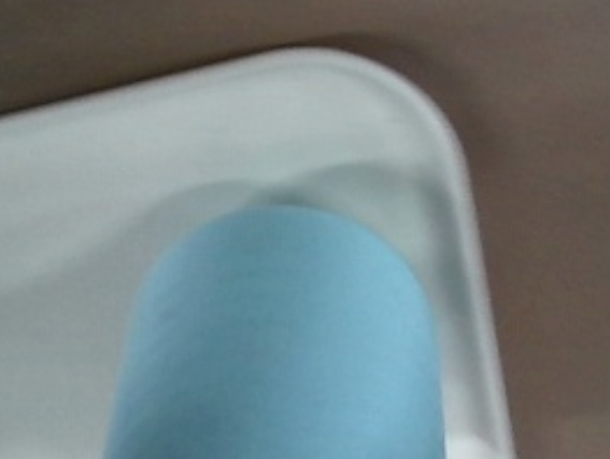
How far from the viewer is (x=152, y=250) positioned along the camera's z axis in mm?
217

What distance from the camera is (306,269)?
174 millimetres

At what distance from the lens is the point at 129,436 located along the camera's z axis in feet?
0.490

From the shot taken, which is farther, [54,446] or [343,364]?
[54,446]

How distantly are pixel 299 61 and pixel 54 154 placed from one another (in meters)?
0.060

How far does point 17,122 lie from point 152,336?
6.5cm

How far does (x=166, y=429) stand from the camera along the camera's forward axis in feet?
0.467

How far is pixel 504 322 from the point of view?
0.232 metres

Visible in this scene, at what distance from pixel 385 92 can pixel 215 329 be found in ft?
0.237

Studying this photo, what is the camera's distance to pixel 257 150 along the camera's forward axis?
207 millimetres

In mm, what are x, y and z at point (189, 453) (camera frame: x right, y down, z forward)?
(-17, 33, 136)

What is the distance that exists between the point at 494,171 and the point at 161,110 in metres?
0.079

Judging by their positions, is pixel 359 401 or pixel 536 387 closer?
pixel 359 401

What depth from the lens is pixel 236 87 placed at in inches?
7.88

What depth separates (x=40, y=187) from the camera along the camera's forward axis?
21.0 cm

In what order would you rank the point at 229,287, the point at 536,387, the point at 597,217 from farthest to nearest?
the point at 536,387, the point at 597,217, the point at 229,287

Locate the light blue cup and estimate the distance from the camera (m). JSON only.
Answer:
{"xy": [268, 439], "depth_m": 0.135}

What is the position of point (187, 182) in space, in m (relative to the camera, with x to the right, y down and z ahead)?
(-0.027, -0.011, 0.210)
